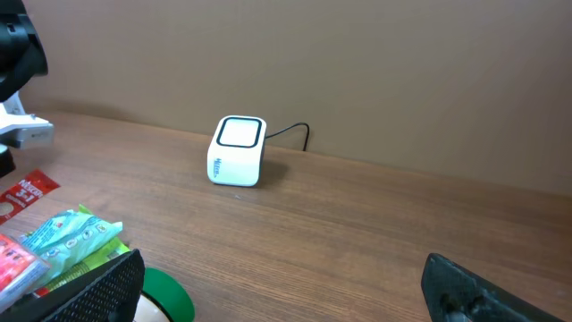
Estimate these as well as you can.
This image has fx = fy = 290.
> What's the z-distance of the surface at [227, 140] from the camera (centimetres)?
50.2
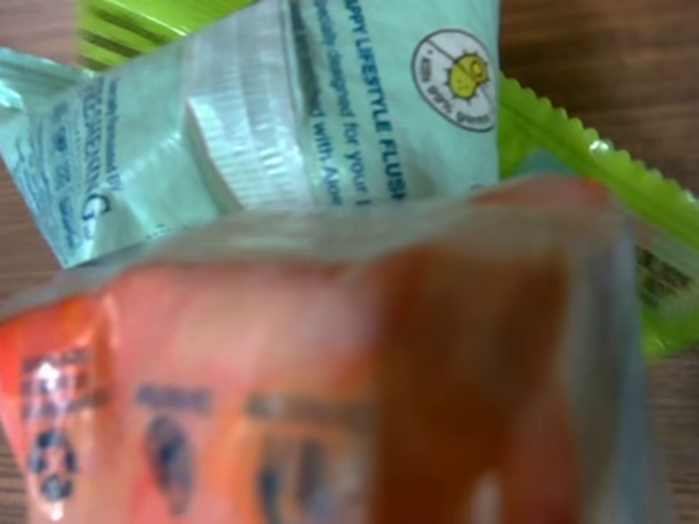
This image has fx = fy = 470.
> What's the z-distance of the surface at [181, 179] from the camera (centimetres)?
8.0
